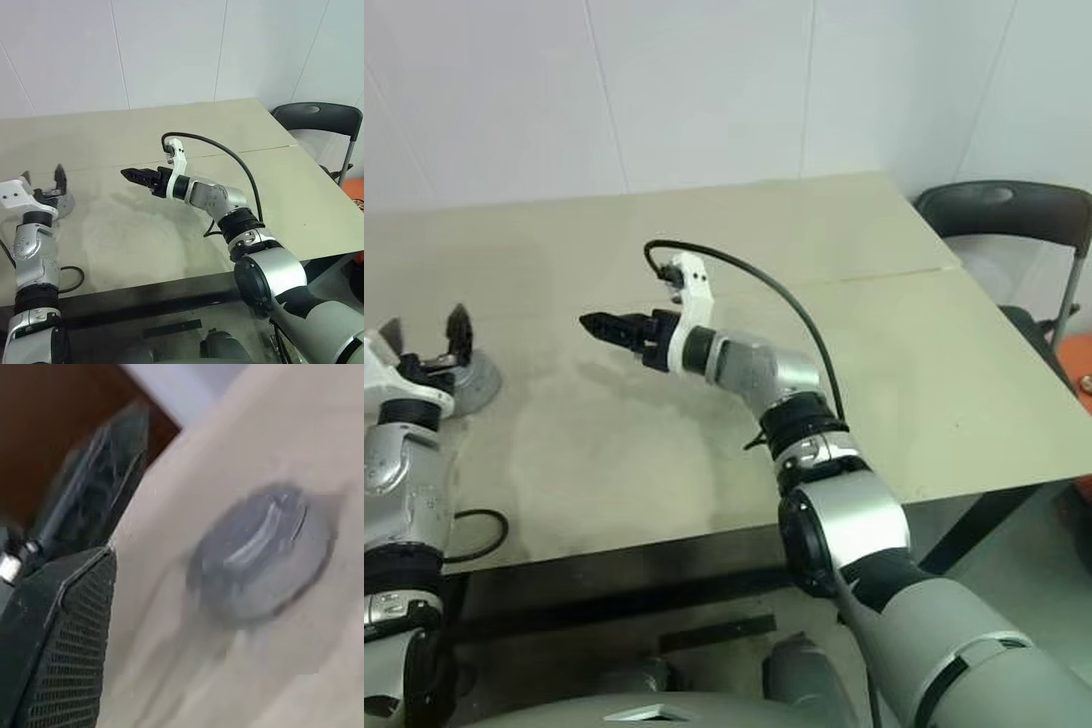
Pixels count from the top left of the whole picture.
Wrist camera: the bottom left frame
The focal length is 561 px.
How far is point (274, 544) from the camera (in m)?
0.319
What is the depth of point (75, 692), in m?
0.078
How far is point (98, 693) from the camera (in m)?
0.092
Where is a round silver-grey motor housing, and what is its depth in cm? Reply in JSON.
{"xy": [262, 550], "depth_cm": 32.0}
